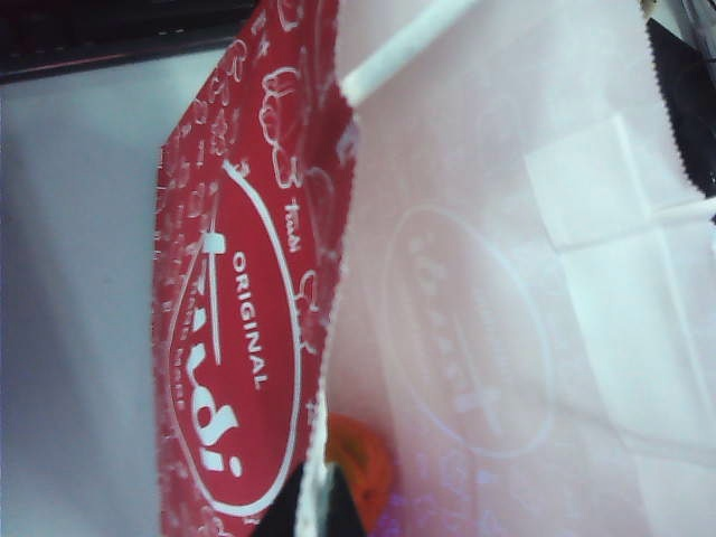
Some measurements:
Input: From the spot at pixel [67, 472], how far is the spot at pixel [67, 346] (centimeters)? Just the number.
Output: 7.2
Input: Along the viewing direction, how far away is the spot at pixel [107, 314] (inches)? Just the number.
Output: 12.3
